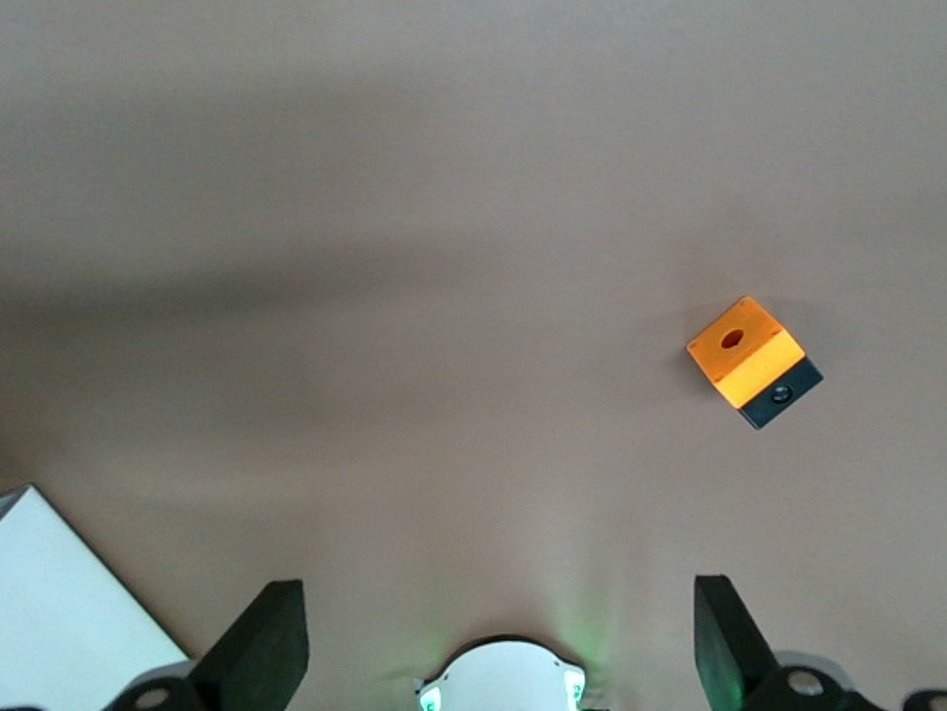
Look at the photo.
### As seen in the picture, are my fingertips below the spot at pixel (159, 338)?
yes

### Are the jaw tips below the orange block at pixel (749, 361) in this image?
yes

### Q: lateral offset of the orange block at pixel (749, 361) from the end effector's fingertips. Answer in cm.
right: 17.8

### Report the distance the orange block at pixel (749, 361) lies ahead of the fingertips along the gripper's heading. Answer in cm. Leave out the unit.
36.6

